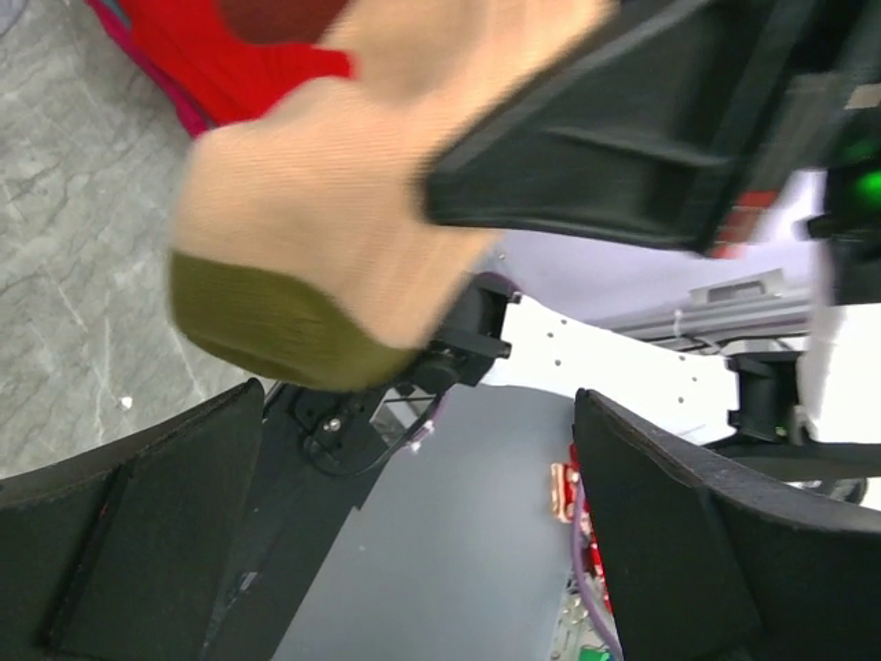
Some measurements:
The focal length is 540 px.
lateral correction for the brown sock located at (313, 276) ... Left
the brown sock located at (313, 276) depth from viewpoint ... 11.1 centimeters
